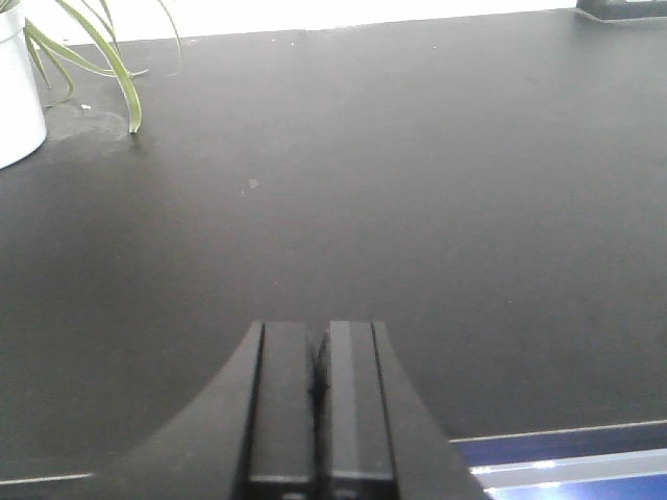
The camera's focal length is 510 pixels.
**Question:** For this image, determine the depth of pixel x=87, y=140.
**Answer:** That's 53.1 cm.

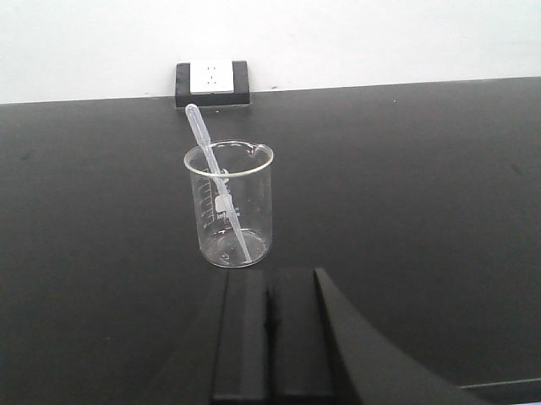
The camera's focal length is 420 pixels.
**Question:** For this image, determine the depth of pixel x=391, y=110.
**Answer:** That's 76.7 cm.

